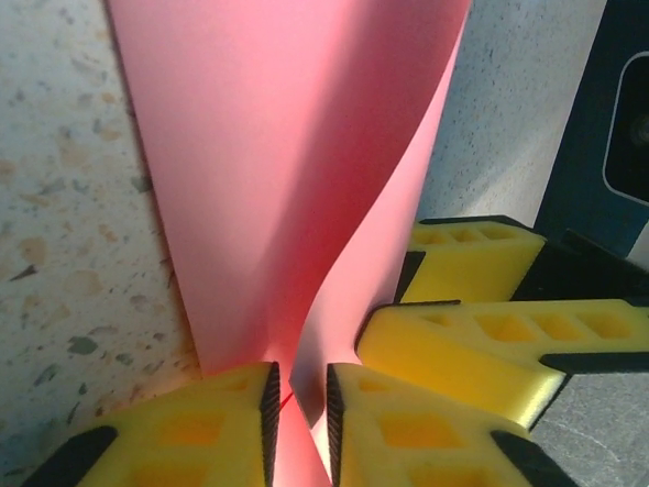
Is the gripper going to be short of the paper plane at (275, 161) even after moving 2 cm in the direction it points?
no
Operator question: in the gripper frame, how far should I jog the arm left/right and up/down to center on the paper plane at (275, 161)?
left by 0.5 cm and up by 4.7 cm
